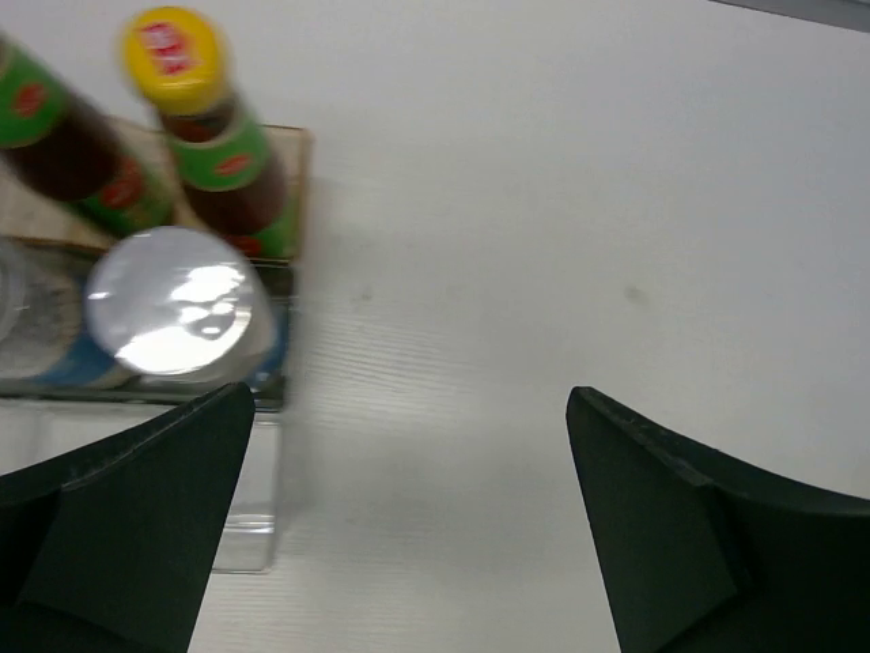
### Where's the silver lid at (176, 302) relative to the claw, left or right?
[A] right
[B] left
[B] left

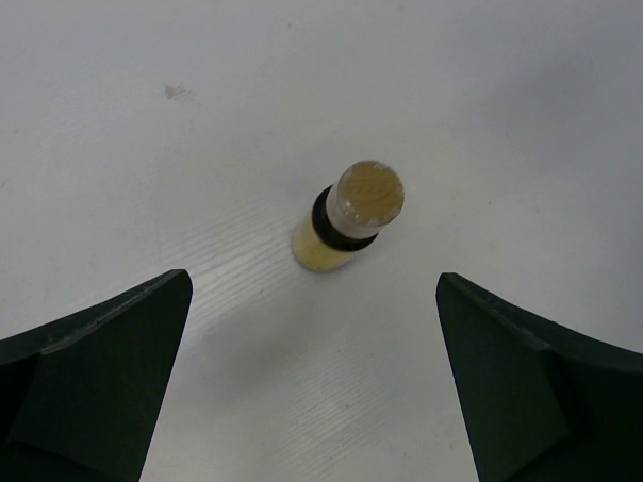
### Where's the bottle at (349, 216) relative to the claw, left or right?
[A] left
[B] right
[B] right

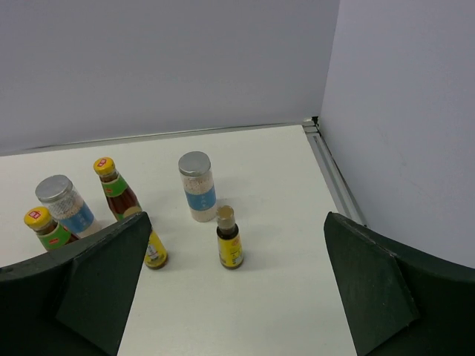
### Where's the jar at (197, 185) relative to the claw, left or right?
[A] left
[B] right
[A] left

